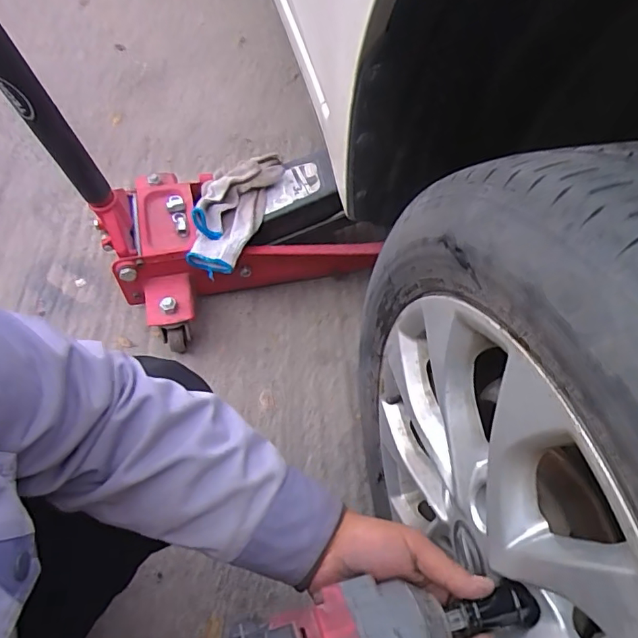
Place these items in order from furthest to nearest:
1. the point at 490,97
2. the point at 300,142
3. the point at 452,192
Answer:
the point at 300,142 → the point at 490,97 → the point at 452,192

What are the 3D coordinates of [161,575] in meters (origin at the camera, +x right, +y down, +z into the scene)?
(-0.219, 0.356, 0.711)

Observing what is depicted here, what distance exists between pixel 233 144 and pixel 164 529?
37.58 inches

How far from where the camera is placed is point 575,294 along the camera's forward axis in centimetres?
24.7

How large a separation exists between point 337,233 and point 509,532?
2.172 feet

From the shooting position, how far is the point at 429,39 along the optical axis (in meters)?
0.408

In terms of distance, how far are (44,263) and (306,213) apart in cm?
51.0

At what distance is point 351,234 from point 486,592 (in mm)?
712

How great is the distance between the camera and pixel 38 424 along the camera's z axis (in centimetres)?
31.8

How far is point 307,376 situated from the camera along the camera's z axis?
888 mm

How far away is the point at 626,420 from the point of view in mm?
222

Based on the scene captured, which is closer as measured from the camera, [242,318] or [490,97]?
[490,97]

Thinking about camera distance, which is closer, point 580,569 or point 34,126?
point 580,569

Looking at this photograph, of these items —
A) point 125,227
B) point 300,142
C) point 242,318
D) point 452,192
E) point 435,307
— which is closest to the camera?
point 452,192

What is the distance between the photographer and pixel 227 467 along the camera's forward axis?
0.393 metres

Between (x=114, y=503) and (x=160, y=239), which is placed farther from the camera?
(x=160, y=239)

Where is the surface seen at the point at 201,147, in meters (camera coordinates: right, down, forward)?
(-0.260, -0.377, 1.132)

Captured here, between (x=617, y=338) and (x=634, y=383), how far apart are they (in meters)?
0.021

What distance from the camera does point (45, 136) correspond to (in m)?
0.663

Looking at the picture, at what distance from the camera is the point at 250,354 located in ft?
2.906

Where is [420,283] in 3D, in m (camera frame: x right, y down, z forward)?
(0.087, -0.030, 0.439)

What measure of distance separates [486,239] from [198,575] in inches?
24.87

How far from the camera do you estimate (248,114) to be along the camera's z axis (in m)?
1.226
